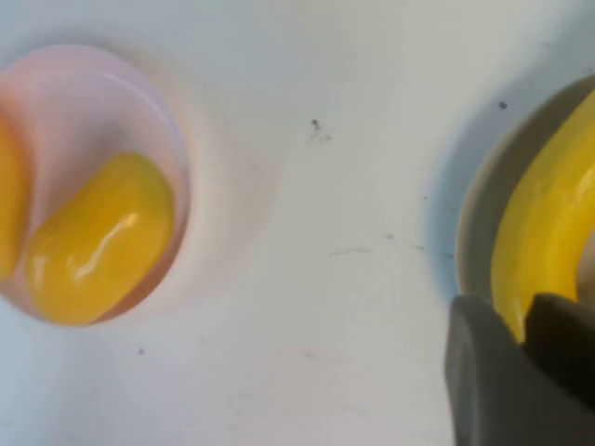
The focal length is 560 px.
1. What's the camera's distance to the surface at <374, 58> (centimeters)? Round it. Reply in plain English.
The distance from the camera to the surface at <374, 58> comes out to 31 cm.
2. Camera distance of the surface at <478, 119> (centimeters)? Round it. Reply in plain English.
In camera coordinates, the surface at <478, 119> has a depth of 30 cm.
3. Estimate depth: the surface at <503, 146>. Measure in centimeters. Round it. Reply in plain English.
The estimated depth of the surface at <503, 146> from the camera is 30 cm.
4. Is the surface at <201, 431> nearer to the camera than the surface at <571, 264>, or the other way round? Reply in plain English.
Checking the surface at <571, 264> against the surface at <201, 431>, the one with less depth is the surface at <571, 264>.
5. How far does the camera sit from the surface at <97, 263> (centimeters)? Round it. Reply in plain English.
From where the picture was taken, the surface at <97, 263> is about 33 cm away.
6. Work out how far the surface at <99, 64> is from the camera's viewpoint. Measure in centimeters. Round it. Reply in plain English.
The distance between the lens and the surface at <99, 64> is 35 cm.
